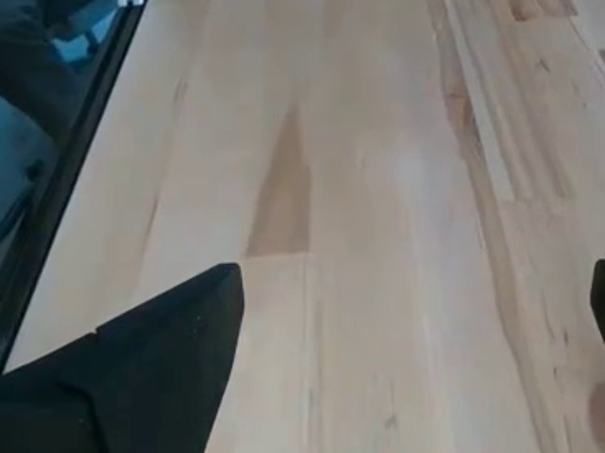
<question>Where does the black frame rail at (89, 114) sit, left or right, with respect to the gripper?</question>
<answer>Should be left.</answer>
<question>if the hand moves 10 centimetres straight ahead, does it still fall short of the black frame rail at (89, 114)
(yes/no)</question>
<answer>Yes</answer>
